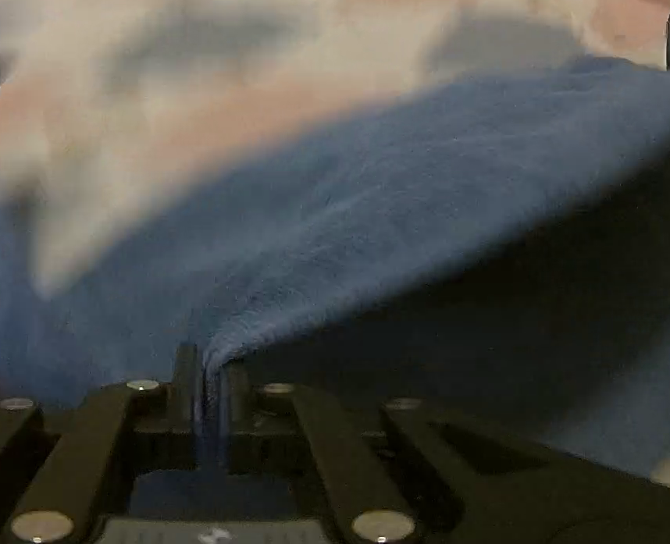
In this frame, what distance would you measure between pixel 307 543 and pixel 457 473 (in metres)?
0.027

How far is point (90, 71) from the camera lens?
411mm

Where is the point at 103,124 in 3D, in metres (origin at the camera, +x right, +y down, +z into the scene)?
(-0.163, -0.105, 0.375)

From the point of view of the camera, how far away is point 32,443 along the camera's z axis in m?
0.080

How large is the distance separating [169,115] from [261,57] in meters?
0.100

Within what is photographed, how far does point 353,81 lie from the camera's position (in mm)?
426

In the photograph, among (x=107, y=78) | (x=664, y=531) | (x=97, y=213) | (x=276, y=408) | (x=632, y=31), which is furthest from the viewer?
(x=632, y=31)

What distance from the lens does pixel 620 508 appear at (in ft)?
0.224

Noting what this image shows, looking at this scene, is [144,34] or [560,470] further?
[144,34]

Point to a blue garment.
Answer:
(304,206)

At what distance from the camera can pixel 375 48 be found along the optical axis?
1.498 ft

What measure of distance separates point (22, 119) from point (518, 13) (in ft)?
1.551

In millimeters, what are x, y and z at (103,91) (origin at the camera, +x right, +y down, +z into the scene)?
(-174, -138, 397)

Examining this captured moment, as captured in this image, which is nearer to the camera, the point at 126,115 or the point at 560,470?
the point at 560,470

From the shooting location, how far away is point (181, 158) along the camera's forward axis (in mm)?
358

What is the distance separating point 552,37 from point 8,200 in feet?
1.634

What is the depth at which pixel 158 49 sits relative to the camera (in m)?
0.434

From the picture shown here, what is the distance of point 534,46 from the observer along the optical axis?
0.485 meters
